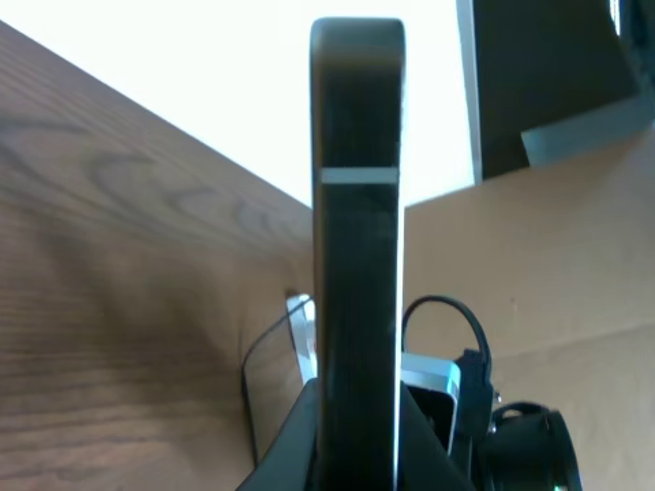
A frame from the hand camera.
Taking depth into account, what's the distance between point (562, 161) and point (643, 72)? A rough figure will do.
Approx. 24cm
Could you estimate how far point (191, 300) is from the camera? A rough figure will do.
Approx. 50cm
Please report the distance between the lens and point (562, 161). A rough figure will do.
Approx. 100cm
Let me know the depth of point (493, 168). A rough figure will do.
Approx. 104cm
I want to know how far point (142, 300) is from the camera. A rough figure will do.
Approx. 43cm
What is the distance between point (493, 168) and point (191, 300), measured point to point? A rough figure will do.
Approx. 81cm
